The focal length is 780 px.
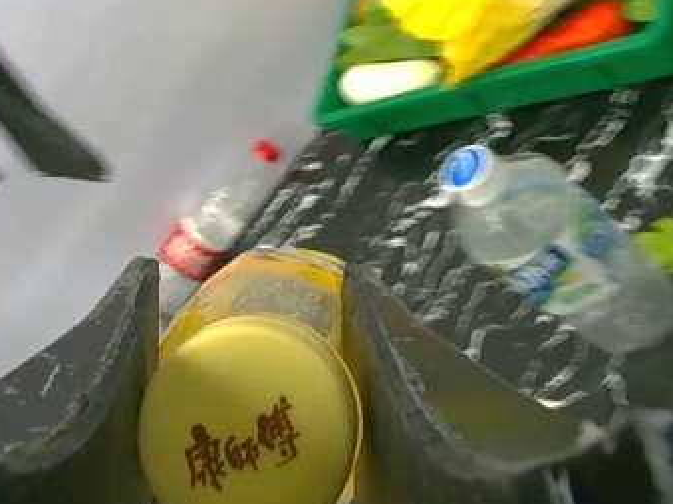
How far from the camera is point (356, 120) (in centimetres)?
78.9

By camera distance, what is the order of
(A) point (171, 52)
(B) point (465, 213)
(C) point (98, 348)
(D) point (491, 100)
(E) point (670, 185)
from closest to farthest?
(C) point (98, 348), (B) point (465, 213), (E) point (670, 185), (D) point (491, 100), (A) point (171, 52)

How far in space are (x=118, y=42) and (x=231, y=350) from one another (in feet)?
2.545

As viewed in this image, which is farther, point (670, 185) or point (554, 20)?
point (554, 20)

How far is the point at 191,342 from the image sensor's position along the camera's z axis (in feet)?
0.349

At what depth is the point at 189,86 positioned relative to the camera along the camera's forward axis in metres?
0.865

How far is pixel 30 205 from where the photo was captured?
33.62 inches

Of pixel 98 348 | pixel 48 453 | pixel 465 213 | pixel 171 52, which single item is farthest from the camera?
pixel 171 52

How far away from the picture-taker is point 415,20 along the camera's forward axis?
62.5cm

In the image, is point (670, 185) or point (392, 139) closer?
point (670, 185)

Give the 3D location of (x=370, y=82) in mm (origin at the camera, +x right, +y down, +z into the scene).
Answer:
(33, -171, 779)

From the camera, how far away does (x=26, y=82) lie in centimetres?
78.8

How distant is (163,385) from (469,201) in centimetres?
34.4

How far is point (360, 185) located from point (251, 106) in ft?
0.616

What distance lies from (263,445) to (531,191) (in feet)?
1.154

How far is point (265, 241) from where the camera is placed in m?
0.885

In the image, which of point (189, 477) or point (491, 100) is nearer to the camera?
point (189, 477)

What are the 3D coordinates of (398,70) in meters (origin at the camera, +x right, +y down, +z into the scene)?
(0.060, -0.178, 0.755)

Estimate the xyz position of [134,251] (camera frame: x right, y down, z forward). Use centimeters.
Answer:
(-24.6, -0.1, 93.3)

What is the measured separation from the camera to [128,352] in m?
0.098

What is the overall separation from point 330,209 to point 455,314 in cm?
22.5

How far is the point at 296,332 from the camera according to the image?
0.108m

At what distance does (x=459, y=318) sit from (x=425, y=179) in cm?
15.7
